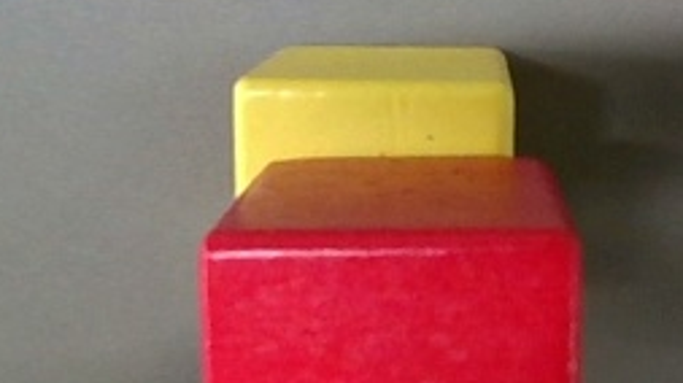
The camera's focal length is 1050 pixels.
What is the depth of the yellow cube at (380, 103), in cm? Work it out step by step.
True span ≈ 4.9 cm
Endpoints: (235, 124), (507, 86)
Span in the image = sqrt((507 - 235)^2 + (124 - 86)^2) = 275 px
Depth = focal length * true span / span in the image = 1050 * 4.9 / 275 = 18.7 cm
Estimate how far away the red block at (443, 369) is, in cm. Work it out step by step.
True span ≈ 4.8 cm
Endpoints: (206, 369), (576, 369)
Span in the image = 576 - 206 = 370 px
Depth = focal length * true span / span in the image = 1050 * 4.8 / 370 = 13.6 cm
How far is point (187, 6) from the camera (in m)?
0.23
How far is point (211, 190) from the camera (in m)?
0.23
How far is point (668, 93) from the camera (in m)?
0.23
